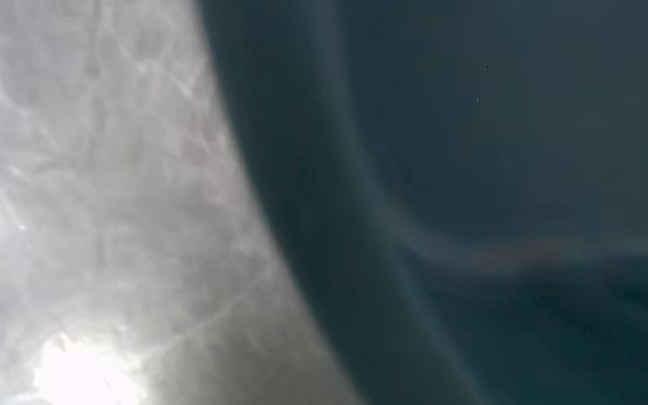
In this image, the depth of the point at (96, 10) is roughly 8.3 cm.
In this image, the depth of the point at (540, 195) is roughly 9.0 cm.
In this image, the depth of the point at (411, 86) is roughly 8.5 cm.
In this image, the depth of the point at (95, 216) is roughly 8.4 cm.
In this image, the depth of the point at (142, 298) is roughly 8.5 cm.
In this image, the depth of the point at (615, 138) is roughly 9.1 cm.
